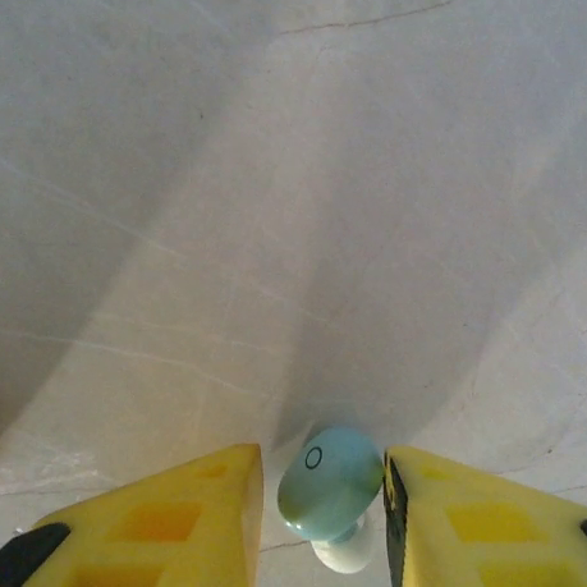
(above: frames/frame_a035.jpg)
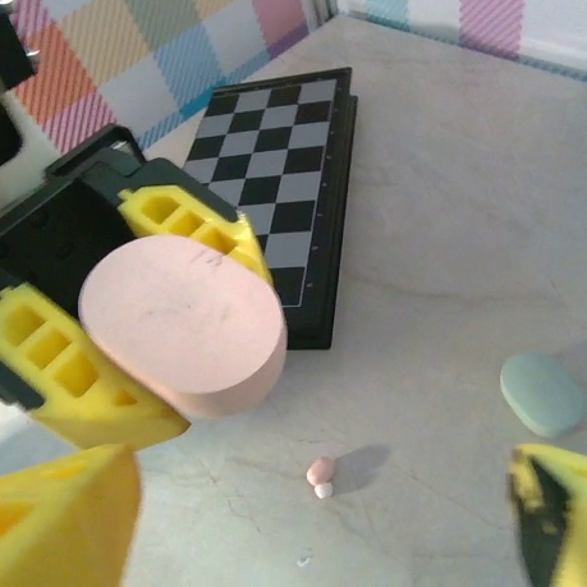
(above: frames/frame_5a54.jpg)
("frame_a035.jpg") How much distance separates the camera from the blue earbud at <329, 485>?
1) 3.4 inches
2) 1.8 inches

1

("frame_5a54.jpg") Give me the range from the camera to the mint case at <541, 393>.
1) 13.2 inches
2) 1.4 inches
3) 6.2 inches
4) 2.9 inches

1

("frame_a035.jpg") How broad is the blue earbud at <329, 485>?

0.6 inches

